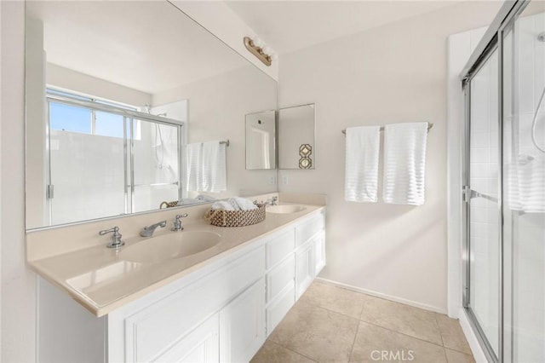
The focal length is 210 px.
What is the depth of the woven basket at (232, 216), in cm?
128.6
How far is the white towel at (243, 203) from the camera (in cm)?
141.4
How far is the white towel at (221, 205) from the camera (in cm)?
134.5
